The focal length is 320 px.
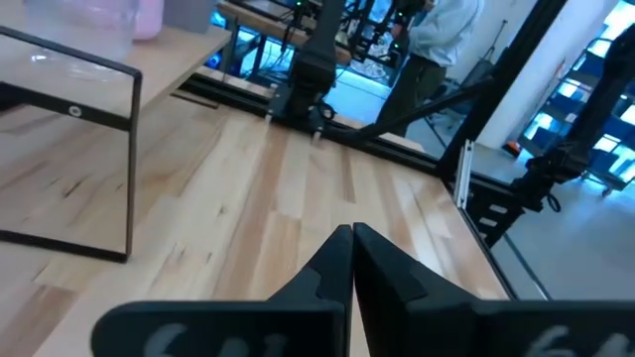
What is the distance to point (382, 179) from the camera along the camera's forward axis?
25.48 inches

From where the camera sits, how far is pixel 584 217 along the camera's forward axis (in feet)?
11.533

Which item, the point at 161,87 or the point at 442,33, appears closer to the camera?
the point at 161,87

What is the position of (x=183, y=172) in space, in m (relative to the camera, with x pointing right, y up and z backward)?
(-0.190, 0.013, -0.442)

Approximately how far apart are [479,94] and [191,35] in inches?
21.75

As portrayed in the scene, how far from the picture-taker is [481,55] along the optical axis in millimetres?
4399

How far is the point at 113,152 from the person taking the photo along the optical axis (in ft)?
1.383

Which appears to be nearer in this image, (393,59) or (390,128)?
(390,128)

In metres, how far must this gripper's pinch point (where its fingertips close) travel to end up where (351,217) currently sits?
0.391

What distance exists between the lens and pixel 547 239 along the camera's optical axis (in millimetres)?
2706

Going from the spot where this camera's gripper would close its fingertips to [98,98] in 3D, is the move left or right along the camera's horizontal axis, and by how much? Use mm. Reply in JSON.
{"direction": "left", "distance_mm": 171}

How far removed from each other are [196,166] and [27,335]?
273 mm

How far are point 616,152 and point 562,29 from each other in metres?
1.691

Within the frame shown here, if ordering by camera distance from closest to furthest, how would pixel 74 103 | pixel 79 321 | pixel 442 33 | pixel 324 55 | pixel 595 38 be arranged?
pixel 74 103
pixel 79 321
pixel 324 55
pixel 442 33
pixel 595 38

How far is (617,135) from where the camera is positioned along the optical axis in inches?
156.10

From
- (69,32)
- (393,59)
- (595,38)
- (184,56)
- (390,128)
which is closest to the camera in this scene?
(69,32)

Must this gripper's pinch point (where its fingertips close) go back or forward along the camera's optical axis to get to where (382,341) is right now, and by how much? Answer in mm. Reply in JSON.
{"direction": "back", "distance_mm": 37}

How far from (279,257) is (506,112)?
15.911 feet

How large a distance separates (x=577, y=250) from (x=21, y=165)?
3536 mm

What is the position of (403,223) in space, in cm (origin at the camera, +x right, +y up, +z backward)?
(13.8, -7.0, -53.8)

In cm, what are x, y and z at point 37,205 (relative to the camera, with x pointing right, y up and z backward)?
(-28.1, -2.4, -31.5)

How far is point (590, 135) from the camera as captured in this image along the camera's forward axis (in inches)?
27.73

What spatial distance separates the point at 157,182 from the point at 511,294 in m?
0.525

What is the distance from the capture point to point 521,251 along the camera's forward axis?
7.796 feet

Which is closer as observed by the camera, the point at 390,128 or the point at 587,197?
the point at 390,128

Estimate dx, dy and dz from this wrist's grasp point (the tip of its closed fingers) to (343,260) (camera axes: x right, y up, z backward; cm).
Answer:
(-0.5, 0.0, 3.4)

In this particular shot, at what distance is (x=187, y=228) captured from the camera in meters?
0.362
